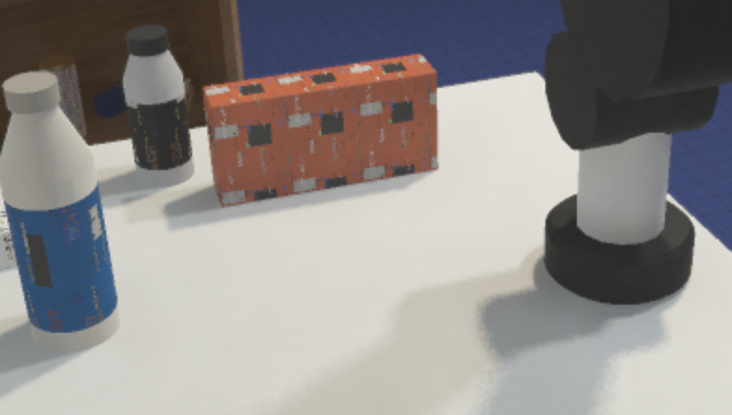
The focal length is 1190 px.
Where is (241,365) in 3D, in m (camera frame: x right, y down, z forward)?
(-0.075, 0.095, 0.721)

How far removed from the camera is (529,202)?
873 millimetres

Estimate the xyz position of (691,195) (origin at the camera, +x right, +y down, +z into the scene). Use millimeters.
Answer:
(609, -23, 2213)

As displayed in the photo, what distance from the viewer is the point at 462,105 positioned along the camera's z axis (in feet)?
3.35

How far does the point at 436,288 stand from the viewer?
2.565 ft

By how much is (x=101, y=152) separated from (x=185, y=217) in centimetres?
13.9

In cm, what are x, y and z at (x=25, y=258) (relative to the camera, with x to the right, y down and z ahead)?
(-20.2, 3.0, 71.1)

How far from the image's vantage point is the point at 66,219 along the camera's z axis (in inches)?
27.41

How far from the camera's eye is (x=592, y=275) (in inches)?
29.45

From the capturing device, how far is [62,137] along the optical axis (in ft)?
2.25

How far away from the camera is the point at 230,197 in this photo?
884 millimetres

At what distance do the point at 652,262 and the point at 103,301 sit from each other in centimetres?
34.1

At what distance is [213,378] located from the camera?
0.71 metres

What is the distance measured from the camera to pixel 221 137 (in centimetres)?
85.8
